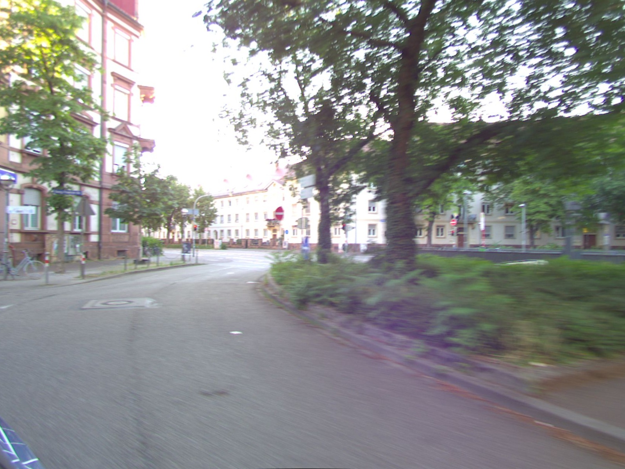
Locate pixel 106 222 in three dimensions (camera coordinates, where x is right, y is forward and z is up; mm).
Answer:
(-13149, 24657, 734)

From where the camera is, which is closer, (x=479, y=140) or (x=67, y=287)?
(x=479, y=140)

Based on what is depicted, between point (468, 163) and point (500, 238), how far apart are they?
48.9 m

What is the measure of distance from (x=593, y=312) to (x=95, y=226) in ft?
83.9

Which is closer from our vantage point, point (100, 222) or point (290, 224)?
point (100, 222)

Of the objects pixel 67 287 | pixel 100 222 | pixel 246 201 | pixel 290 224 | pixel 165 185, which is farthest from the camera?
pixel 246 201

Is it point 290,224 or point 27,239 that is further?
point 290,224

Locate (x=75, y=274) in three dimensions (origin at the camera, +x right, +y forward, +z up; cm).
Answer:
(-972, 1583, -159)

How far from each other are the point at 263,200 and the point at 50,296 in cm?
6072

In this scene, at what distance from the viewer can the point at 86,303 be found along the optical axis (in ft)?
29.7

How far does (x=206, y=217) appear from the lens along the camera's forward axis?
65254 mm

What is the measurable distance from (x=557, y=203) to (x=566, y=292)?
120 ft

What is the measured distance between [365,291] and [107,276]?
12129 millimetres

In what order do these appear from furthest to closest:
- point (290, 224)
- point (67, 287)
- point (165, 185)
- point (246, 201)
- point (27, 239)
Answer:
point (246, 201)
point (290, 224)
point (165, 185)
point (27, 239)
point (67, 287)

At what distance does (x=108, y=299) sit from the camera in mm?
9685

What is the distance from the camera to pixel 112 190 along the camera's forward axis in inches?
985

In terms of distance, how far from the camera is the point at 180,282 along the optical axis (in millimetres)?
13996

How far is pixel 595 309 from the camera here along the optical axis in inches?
207

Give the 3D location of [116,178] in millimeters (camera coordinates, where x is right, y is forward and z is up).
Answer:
(-12858, 25438, 3617)

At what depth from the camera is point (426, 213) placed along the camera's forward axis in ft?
160

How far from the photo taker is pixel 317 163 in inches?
591

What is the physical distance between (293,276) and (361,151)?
5.31 m

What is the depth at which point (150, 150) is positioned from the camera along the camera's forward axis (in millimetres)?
29033
